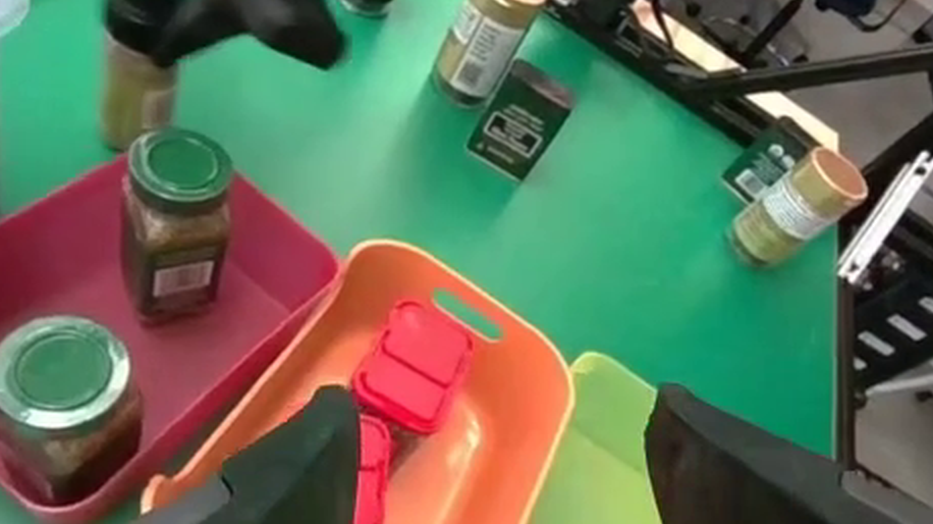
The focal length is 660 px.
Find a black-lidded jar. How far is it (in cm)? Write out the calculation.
Location: (141, 5)
Endpoints: (106, 61), (178, 67)
Size in pixels = sqrt((178 - 106)**2 + (67 - 61)**2) = 72 px
True size ~ 3.9 cm
Depth = focal length * true size / size in pixels = 660 * 3.9 / 72 = 35.8 cm
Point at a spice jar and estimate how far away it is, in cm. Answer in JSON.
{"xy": [64, 402], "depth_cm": 22.7}
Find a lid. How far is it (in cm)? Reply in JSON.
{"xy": [60, 361], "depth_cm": 23.4}
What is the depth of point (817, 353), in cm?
60.0
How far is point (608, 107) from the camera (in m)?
0.688
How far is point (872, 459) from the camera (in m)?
1.896
